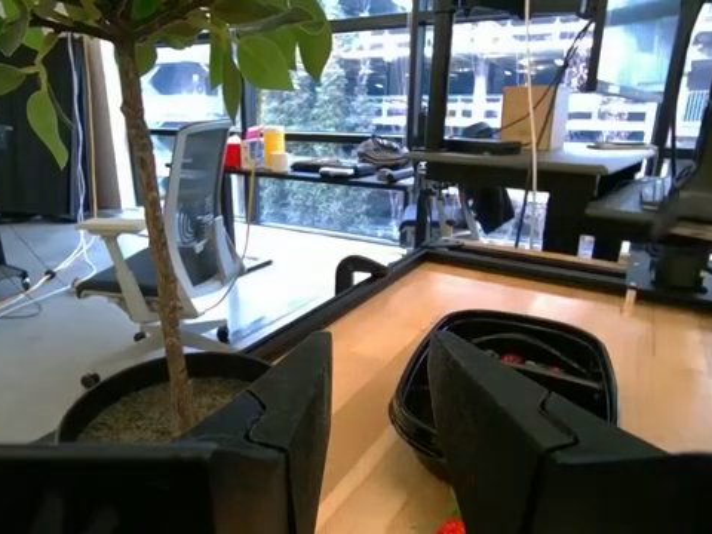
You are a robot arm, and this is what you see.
Query: Could you tell me how far apart the spot at (551,218) and the spot at (79,178) really are?
Result: 4.12 m
Query: The spot at (195,338) and the spot at (522,123): which one is nearer to the camera?
Result: the spot at (522,123)
Query: Is the camera closer to the spot at (551,218) than to the spot at (79,178)? True or false?
Result: true
Query: For the spot at (392,156) and the spot at (174,100), whose distance to the camera is larger?
Result: the spot at (174,100)
